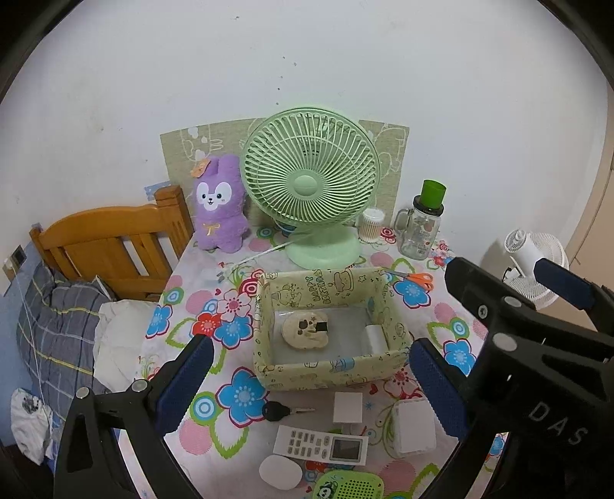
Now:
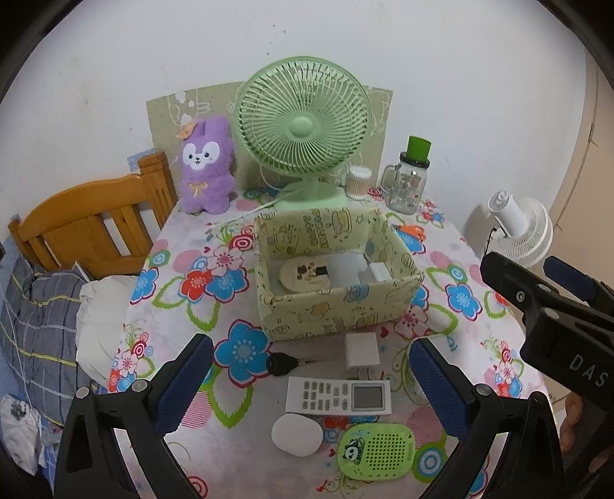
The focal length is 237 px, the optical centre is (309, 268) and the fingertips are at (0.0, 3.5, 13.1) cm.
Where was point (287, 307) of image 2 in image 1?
[278, 375]
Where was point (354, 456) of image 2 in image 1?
[326, 495]
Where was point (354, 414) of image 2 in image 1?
[331, 462]
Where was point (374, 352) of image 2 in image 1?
[358, 411]
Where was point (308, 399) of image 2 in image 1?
[293, 445]
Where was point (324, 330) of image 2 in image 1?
[316, 386]
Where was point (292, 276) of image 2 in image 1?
[293, 330]
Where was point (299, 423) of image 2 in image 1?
[283, 464]
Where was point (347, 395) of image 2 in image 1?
[327, 446]
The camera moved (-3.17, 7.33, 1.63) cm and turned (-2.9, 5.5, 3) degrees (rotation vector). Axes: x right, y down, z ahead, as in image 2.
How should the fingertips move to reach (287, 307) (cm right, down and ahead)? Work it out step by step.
Match in image 1: (278, 375)
Lens distortion: too large to triangulate
Estimated depth ≈ 23.7 cm
Right of the camera = (x − centre x) × depth ÷ focal length = (287 − 309) × 23.7 ÷ 237 = -2.2 cm
Down from the camera = (y − centre y) × depth ÷ focal length = (307 − 268) × 23.7 ÷ 237 = 3.9 cm
From the fingertips = (right, down, depth) − fingertips = (-2.2, 3.9, 23.7) − (0.0, 3.5, 13.1) = (-2.2, 0.4, 10.6) cm
Between the fingers? no
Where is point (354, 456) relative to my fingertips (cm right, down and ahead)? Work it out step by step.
Match in image 1: (326, 495)
Lens distortion: significant, but it mostly cancels in the depth
Corrected for the turn = (326, 495) rotated by (2.9, -5.5, -3) degrees = (314, 472)
Parallax in x = 314 − 354 = -40 px
Pixels from centre = 314 − 309 = 5 px
Depth = (focal length × move right − pixels from centre × move ahead) ÷ parallax = (237 × (-3.17) − 5 × 1.63) ÷ (-40) = (-751.29 − 8.15) ÷ (-40) = -759.44 ÷ (-40) = 19.0 cm
Right of the camera ≈ 4.7 cm
Down from the camera ≈ 20.0 cm
From the fingertips = (right, down, depth) − fingertips = (4.7, 20.0, 19.0) − (0.0, 3.5, 13.1) = (4.7, 16.5, 5.9) cm
Between the fingers? no
